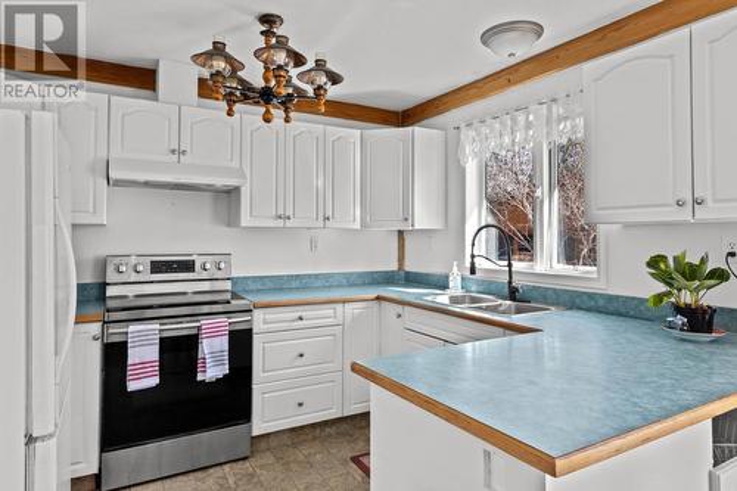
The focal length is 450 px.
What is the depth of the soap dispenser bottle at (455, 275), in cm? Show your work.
Edges: (455, 260), (455, 293)
Real size ≈ 24.0 cm
Apparent size = 293 − 260 = 33 px
Depth = focal length × real size ÷ apparent size = 450 × 24.0 ÷ 33 = 327.3 cm
